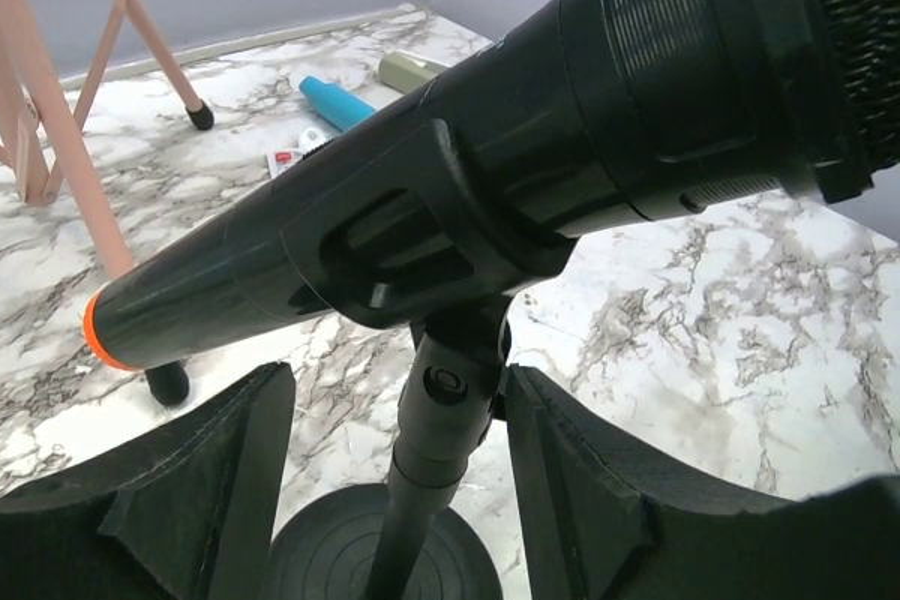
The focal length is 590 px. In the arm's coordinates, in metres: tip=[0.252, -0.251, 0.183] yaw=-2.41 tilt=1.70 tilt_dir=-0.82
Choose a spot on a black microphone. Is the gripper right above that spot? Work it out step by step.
Black microphone: pixel (698, 74)
Going straight down, the gripper lands at: (398, 380)
Offset right in the picture ≈ 0.027 m
Offset up in the picture ≈ -0.020 m (as if seen from straight overhead; perspective puts the point's pixel above the landing spot)
Picture right, in the arm's axes = (cos(yaw), sin(yaw)) = (cos(-2.41), sin(-2.41)) = (-0.744, -0.668)
Picture up, in the arm's axes = (-sin(yaw), cos(yaw)) = (0.668, -0.744)
Move = offset right × picture right + offset up × picture up = 0.027 × (-0.744, -0.668) + (-0.020) × (0.668, -0.744) = (-0.033, -0.003) m
Goal = tip + move = (0.252, -0.251) + (-0.033, -0.003) = (0.219, -0.254) m
Distance to move = √((-0.033)² + (-0.003)²) = 0.033 m
Lined up (within 0.02 m)? 0.033 ≥ 0.02, so no
